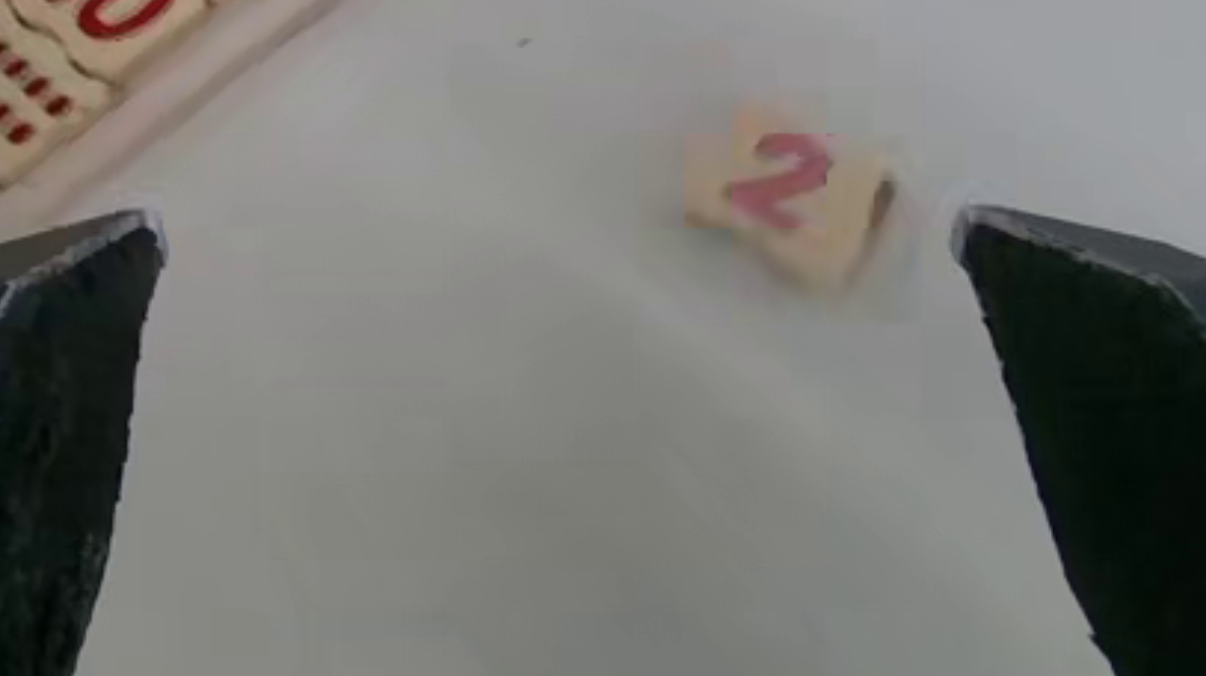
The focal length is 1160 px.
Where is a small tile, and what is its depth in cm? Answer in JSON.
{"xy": [792, 194], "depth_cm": 20.6}
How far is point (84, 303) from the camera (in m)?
0.084
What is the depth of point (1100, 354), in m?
0.080
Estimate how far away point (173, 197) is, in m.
0.210
